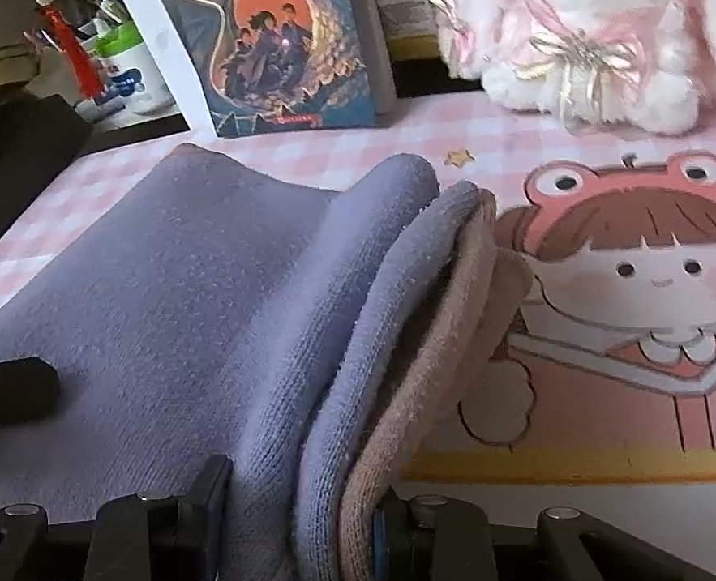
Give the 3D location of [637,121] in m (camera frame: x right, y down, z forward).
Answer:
(0.186, -0.112, 0.359)

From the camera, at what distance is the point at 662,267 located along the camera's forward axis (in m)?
0.286

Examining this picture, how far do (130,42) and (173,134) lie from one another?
129 millimetres

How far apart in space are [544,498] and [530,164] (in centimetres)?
23.1

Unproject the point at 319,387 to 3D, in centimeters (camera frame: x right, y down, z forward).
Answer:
(-0.9, 2.2, 13.4)

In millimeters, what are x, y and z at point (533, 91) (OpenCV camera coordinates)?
(124, -138, 392)

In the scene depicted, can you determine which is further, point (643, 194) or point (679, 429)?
point (643, 194)

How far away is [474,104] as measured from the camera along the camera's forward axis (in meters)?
0.453

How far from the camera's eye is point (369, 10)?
1.446 ft

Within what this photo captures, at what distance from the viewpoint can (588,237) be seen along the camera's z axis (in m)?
0.315

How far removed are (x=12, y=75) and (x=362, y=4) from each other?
0.476 m

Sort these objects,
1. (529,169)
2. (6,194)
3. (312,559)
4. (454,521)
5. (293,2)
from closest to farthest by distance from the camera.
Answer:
(454,521) < (312,559) < (529,169) < (293,2) < (6,194)

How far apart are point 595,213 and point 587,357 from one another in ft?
0.345

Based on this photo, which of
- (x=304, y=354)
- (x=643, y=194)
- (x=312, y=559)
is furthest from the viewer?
(x=643, y=194)

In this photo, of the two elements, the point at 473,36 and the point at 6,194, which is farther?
the point at 6,194

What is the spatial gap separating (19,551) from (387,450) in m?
0.076

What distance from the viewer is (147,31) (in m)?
0.501

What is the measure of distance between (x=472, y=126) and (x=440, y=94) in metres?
0.064

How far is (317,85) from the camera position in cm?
45.9

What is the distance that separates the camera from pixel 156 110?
647 mm

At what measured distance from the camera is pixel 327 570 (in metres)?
0.113

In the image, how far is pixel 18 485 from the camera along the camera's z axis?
0.472 feet

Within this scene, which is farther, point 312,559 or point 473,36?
point 473,36
